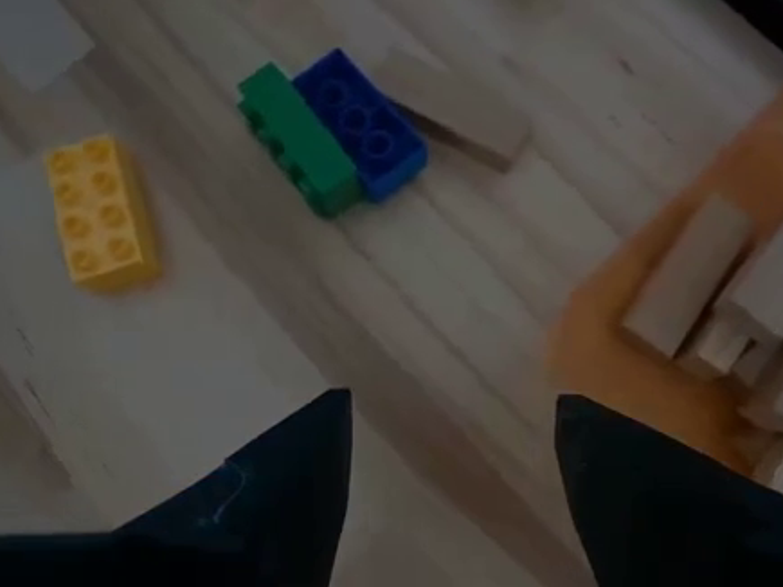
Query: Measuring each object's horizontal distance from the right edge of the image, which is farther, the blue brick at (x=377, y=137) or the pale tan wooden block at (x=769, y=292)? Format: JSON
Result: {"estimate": "the blue brick"}
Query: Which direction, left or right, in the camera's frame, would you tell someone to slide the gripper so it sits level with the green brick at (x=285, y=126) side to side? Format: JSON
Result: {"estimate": "left"}
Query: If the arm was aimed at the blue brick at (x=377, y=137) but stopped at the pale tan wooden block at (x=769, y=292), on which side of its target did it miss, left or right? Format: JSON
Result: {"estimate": "right"}
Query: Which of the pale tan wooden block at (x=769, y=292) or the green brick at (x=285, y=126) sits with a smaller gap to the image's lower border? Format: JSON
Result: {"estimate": "the pale tan wooden block"}
